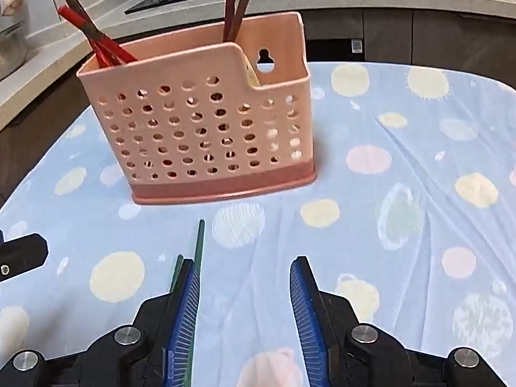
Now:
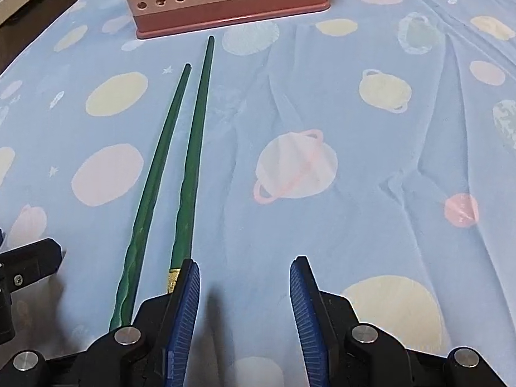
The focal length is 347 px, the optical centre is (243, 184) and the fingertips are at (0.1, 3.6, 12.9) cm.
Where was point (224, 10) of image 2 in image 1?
[215, 187]
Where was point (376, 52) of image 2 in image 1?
[354, 249]
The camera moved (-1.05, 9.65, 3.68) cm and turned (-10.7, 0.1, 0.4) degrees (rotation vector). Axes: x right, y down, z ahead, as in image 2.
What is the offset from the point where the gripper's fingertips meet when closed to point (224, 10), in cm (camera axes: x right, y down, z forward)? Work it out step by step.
In image 1: (215, 187)
Lens distortion: too large to triangulate
Depth by eye ≈ 27.7 cm
Right of the camera ≈ -1.7 cm
Down from the camera ≈ -15.3 cm
From the fingertips = (right, down, depth) − fingertips = (-1.7, -15.3, 27.7) − (0.1, 3.6, 12.9) = (-1.8, -18.9, 14.8) cm
Between the fingers? no
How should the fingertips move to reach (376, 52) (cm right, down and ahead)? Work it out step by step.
In image 1: (354, 249)
Lens distortion: too large to triangulate
Depth by eye ≈ 22.3 cm
Right of the camera ≈ 9.5 cm
Down from the camera ≈ -9.5 cm
From the fingertips = (right, down, depth) − fingertips = (9.5, -9.5, 22.3) − (0.1, 3.6, 12.9) = (9.4, -13.1, 9.4) cm
Between the fingers? no
